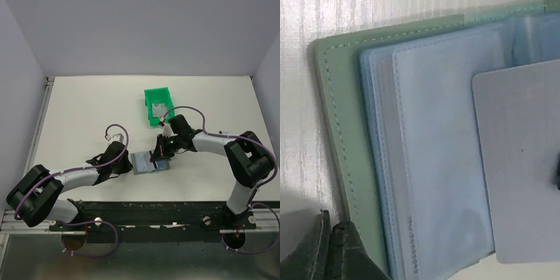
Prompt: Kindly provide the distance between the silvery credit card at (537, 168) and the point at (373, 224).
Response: Somewhere around 66 millimetres.

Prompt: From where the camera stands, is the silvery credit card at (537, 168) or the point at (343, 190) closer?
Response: Looks like the point at (343, 190).

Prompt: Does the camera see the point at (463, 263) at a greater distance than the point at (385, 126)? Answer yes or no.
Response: Yes

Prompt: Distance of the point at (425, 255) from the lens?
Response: It's about 161 millimetres away.

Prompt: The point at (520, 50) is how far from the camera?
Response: 179 millimetres or so.

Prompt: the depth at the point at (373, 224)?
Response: Roughly 153 millimetres.

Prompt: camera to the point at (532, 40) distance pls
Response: I'd say 182 millimetres.

